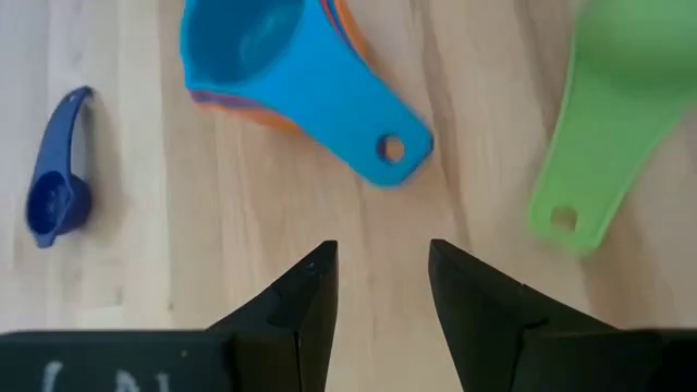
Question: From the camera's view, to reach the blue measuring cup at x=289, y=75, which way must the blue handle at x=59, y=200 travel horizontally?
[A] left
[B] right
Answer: [B]

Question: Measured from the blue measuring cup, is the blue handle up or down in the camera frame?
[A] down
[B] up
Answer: [A]

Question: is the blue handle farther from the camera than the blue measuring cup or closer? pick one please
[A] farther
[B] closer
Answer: [A]

